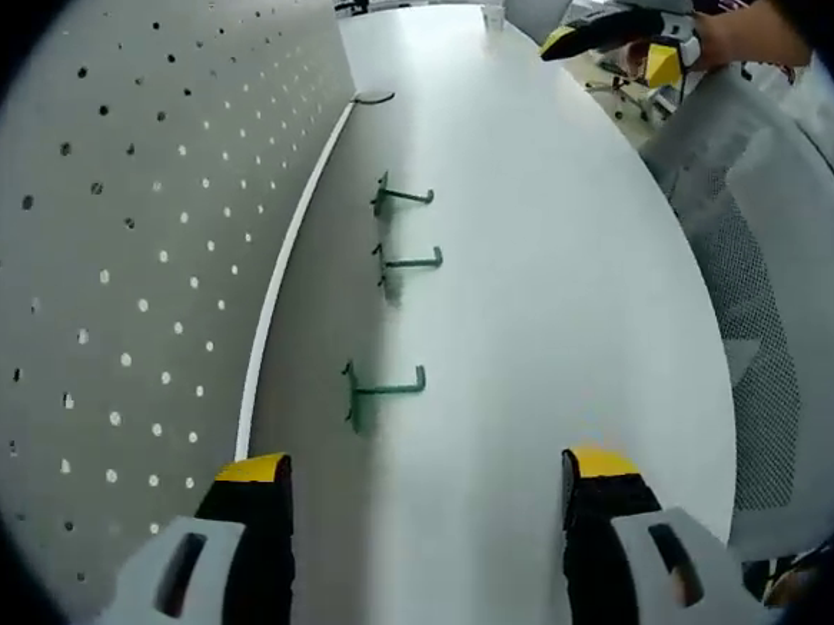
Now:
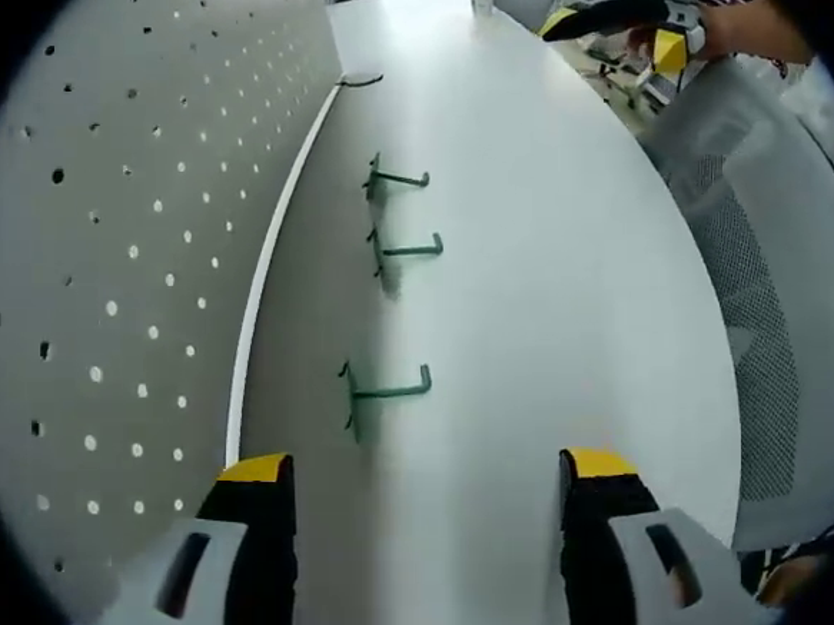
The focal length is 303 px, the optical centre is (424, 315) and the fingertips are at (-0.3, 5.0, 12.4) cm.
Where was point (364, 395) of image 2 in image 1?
[364, 392]
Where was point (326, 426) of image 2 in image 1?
[329, 420]
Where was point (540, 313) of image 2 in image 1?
[533, 321]
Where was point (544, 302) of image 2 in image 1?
[537, 310]
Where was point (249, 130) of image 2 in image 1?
[267, 149]
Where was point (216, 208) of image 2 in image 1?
[237, 221]
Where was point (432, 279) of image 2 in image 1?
[433, 288]
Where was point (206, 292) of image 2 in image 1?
[226, 295]
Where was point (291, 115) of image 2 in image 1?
[305, 134]
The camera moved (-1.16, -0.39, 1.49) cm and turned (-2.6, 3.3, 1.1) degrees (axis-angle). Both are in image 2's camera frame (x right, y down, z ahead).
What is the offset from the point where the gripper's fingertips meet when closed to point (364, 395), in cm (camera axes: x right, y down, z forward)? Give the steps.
Same point in image 1: (364, 392)
Lens distortion: small
Without the rotation = (364, 392) rotated by (2.6, -3.3, -1.1) degrees = (348, 380)
Disparity in x = 348 − 364 = -16 px
Pixels from centre = 348 − 424 = -76 px
Depth = (focal length × move right − pixels from centre × move ahead) / disparity = (303 × (-1.16) − (-76) × 1.49) / (-16) = (-351.48 − (-113.24)) / (-16) = -238.24 / (-16) = 14.9 cm
Right of the camera ≈ -3.1 cm
Down from the camera ≈ 4.1 cm
Offset = (right, down, depth) − fingertips = (-3.1, 4.1, 14.9) − (-0.3, 5.0, 12.4) = (-2.8, -0.9, 2.5) cm
Would closing now pinch that exact spot? no
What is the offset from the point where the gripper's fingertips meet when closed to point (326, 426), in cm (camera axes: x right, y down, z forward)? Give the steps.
Same point in image 1: (329, 420)
Lens distortion: too large to triangulate
Depth by eye ≈ 14.8 cm
Right of the camera ≈ -5.2 cm
Down from the camera ≈ 5.9 cm
Offset = (right, down, depth) − fingertips = (-5.2, 5.9, 14.8) − (-0.3, 5.0, 12.4) = (-4.9, 0.9, 2.4) cm
Would closing now pinch that exact spot? no
